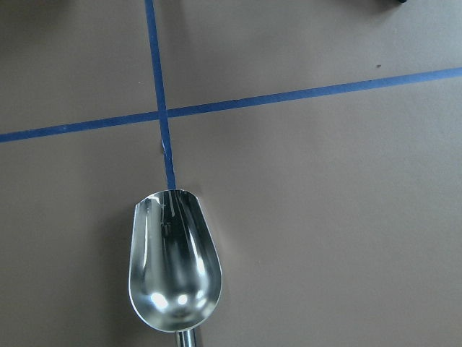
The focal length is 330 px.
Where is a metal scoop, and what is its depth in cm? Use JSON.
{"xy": [175, 270], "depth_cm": 35.7}
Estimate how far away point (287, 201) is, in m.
0.385
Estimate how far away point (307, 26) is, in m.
0.393
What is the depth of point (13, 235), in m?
0.393
